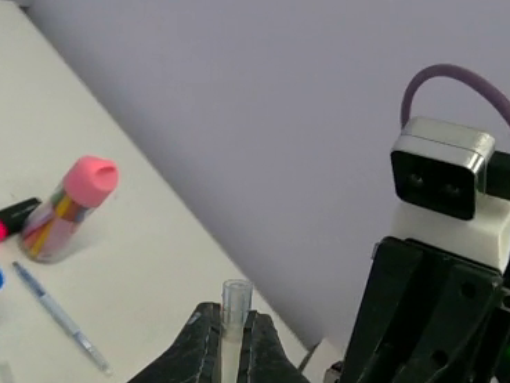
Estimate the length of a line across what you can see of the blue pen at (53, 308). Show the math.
Actual size ≈ 14.1 cm
Opposite edges: (13, 263), (110, 371)
Size in pixels = sqrt((110 - 13)^2 + (371 - 263)^2) = 145 px
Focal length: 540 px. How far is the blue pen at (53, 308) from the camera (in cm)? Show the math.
Depth = focal length * actual size / size in pixels = 540 * 14.1 / 145 = 52.5 cm
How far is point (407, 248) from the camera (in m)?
0.259
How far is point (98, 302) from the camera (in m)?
0.577
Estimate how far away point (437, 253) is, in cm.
25.7
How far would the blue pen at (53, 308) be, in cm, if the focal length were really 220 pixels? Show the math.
Depth = focal length * actual size / size in pixels = 220 * 14.1 / 145 = 21.4 cm
